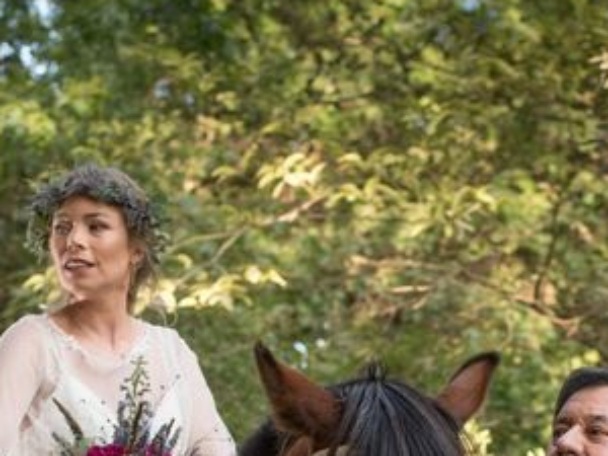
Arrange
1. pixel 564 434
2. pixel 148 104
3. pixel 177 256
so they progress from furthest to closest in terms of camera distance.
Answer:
1. pixel 148 104
2. pixel 177 256
3. pixel 564 434

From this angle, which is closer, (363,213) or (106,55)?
(363,213)

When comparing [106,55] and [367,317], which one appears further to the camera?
[106,55]

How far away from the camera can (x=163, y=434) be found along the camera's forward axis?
13.3 feet

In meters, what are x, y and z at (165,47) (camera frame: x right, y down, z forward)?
(-0.90, -1.17, 12.11)

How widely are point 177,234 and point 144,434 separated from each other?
6.22 meters

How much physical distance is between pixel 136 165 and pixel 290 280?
117 cm

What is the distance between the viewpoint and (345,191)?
32.7 ft

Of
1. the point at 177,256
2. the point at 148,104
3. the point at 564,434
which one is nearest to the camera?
the point at 564,434

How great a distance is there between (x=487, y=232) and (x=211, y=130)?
1.84 m

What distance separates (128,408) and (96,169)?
0.67 metres

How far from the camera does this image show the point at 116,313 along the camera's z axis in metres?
4.41

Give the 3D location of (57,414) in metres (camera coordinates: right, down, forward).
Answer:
(-0.57, 0.43, 4.27)

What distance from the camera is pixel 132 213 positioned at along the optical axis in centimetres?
445

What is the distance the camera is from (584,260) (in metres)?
11.4

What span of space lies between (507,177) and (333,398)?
7.57 m

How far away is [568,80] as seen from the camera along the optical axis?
10847 mm

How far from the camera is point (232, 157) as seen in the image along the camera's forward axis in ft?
36.7

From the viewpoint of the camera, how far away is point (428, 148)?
1068 centimetres

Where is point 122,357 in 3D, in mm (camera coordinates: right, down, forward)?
(-426, 305, 4357)

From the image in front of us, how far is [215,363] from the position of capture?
1068 cm

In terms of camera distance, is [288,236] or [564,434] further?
[288,236]

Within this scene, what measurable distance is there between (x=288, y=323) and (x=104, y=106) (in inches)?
80.1
